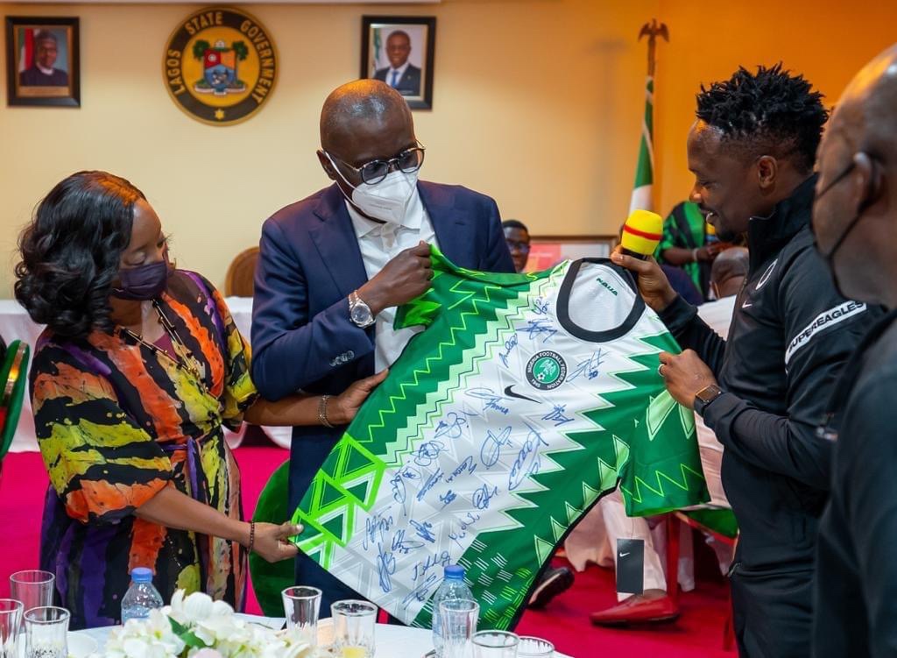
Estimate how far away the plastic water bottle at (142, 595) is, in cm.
179.9
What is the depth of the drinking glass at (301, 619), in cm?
162.2
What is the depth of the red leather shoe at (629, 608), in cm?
390.2
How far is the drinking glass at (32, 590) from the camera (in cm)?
175.0
